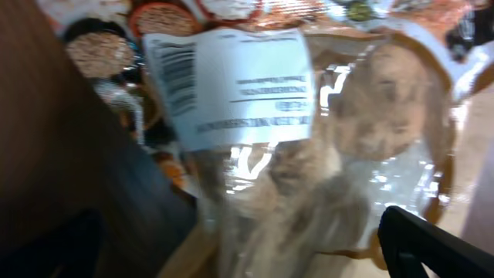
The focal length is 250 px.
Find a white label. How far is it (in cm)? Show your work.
Location: (232, 74)
Opposite edges: (160, 93), (314, 78)
Span in the image = sqrt((314 - 160)^2 + (93 - 78)^2) = 155 px
Physical span: about 4.6 cm
Depth = focal length * physical span / span in the image = 250 * 4.6 / 155 = 7.4 cm
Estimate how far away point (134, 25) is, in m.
0.076
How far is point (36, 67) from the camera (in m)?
0.129
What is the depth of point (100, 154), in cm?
12.9
